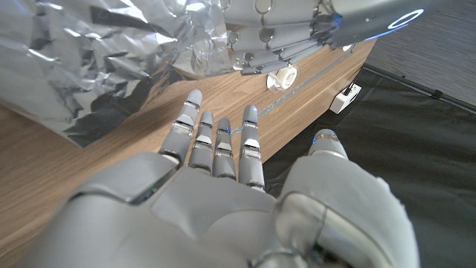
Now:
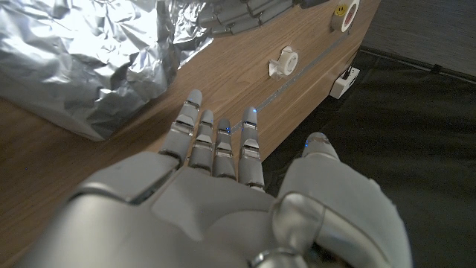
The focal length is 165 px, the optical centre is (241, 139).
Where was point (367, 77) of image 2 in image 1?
[368, 96]
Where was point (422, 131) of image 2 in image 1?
[418, 155]
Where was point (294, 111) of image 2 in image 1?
[292, 122]
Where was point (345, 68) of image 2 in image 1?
[347, 84]
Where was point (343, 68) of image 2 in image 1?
[345, 84]
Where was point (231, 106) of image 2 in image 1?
[227, 114]
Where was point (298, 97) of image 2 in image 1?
[297, 110]
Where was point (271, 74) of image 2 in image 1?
[269, 86]
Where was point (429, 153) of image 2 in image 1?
[423, 178]
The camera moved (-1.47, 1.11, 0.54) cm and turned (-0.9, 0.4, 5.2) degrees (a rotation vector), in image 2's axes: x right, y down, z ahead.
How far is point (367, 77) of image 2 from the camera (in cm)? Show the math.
Same point in image 1: (368, 96)
Lens distortion: small
Corrected for the turn = (368, 96) rotated by (0.9, -0.4, -5.2) degrees = (362, 82)
Disparity in x = 362 - 367 = -5 px, too small to triangulate
Depth: about 73.5 cm
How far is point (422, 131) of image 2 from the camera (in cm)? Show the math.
Same point in image 1: (418, 155)
Lens distortion: small
Corrected for the turn = (418, 155) rotated by (0.9, -0.4, -5.2) degrees = (416, 136)
Disparity in x = 416 - 422 = -6 px, too small to triangulate
Depth: about 56.4 cm
